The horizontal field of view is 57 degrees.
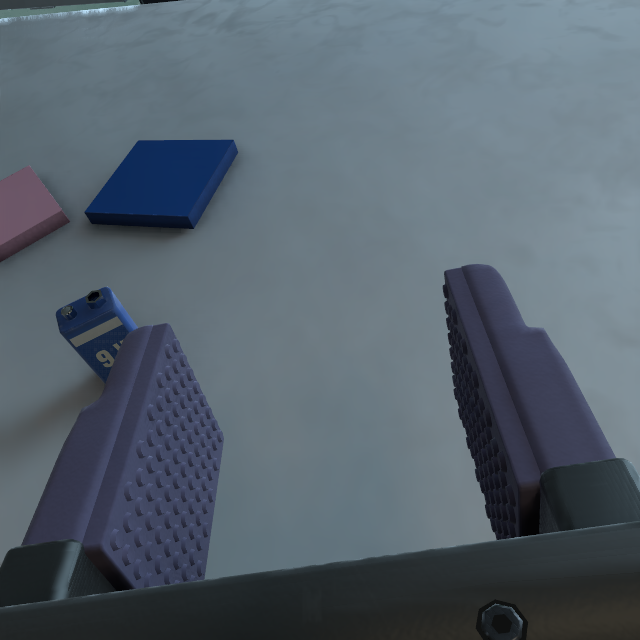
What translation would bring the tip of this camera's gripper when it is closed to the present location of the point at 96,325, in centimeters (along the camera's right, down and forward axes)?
(-9.9, -0.7, 12.7)

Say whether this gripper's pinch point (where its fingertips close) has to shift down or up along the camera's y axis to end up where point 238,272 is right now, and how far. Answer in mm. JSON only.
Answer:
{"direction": "up", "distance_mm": 35}

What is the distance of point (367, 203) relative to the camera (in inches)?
13.21

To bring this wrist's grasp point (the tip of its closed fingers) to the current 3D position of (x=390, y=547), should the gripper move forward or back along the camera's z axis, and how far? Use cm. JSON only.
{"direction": "forward", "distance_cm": 8.1}

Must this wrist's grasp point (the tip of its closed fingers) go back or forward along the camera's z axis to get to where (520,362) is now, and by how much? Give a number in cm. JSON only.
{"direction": "back", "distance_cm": 4.0}

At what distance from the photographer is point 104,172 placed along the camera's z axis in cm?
41.5

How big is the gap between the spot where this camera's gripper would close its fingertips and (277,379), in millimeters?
142

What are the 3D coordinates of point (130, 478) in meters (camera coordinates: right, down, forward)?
(-0.030, 0.025, 0.094)

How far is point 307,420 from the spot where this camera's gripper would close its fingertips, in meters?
0.127

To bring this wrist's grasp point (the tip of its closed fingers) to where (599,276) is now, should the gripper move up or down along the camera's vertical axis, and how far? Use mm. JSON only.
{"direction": "up", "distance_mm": 29}

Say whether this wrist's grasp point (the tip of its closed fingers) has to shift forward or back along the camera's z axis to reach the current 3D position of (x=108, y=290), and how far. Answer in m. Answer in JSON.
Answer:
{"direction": "forward", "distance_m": 0.134}

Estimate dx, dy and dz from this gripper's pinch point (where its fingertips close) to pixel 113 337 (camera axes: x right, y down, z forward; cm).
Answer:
(-9.4, -0.1, 13.6)

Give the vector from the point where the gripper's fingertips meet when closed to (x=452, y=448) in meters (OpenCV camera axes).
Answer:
(0.052, 0.041, 0.101)

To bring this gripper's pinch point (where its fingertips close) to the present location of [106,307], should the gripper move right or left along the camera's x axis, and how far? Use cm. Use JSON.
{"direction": "left", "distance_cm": 9.5}

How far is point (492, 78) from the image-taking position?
1.279 feet

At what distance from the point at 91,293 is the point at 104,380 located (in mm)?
46

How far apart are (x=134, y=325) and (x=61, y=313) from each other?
35 millimetres

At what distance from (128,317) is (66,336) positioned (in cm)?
3.0

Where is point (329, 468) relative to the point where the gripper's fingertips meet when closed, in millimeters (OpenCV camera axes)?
(3, 51, 106)

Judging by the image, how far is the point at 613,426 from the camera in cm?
22.4
